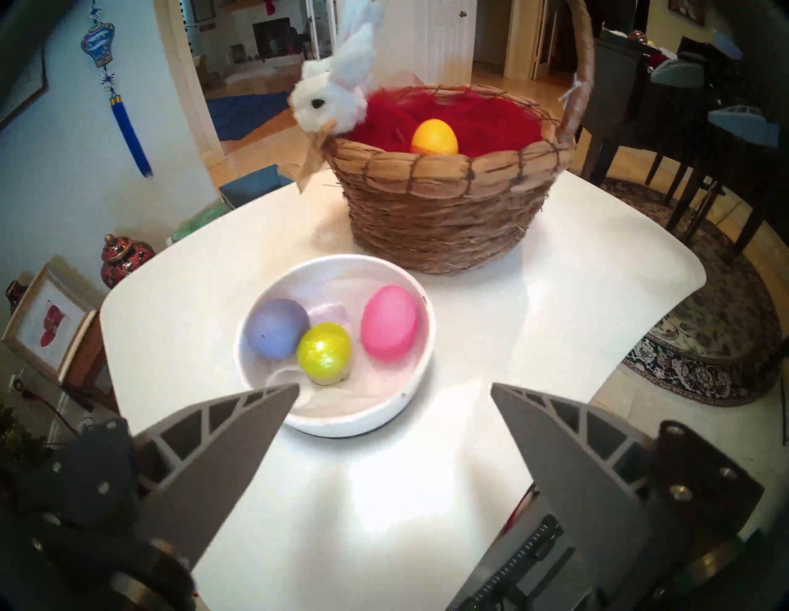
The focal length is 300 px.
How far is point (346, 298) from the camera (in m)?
0.251
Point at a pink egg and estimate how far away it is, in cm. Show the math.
Position in the image: (390, 315)
Edge pixels: (382, 361), (396, 285)
Size in pixels = √((396 − 382)² + (361 − 285)²) = 77 px
True size ≈ 5.4 cm
Distance from the camera = focal length × true size ÷ size in pixels = 300 × 5.4 ÷ 77 = 21.0 cm
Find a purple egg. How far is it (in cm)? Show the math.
Position in the image: (278, 323)
Edge pixels: (260, 354), (291, 300)
Size in pixels = √((291 − 260)² + (354 − 300)²) = 62 px
True size ≈ 4.3 cm
Distance from the camera = focal length × true size ÷ size in pixels = 300 × 4.3 ÷ 62 = 20.8 cm
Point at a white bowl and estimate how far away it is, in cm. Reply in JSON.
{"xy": [333, 287], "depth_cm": 25.1}
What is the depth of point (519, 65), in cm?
364.7
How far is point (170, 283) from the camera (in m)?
0.310
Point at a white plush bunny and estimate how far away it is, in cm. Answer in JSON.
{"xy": [324, 96], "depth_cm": 21.3}
